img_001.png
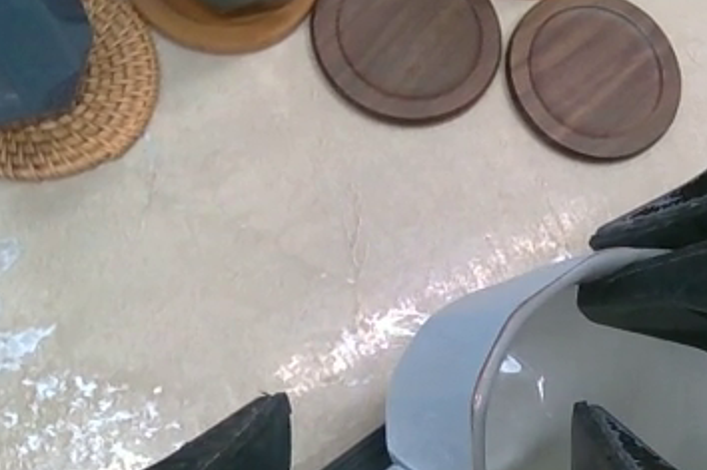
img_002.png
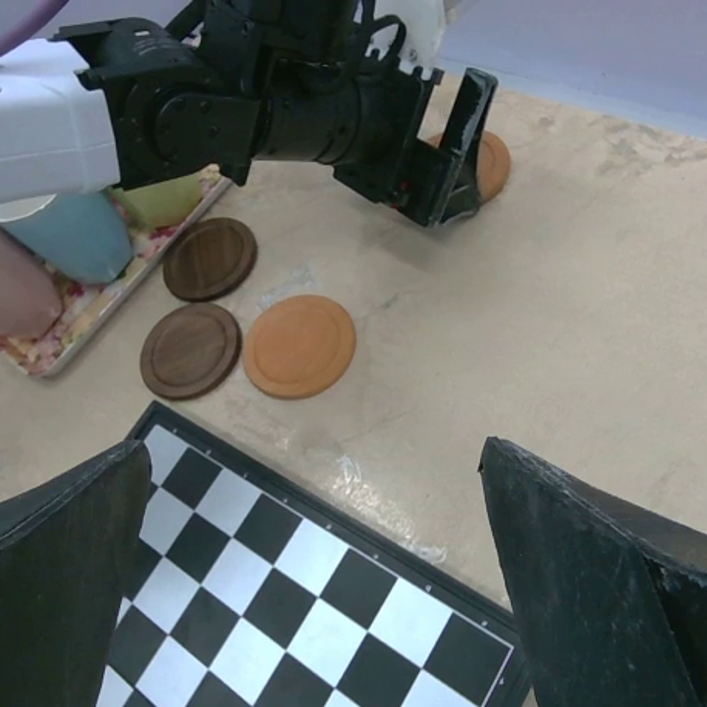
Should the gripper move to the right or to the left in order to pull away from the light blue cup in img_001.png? Left
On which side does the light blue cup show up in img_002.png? Left
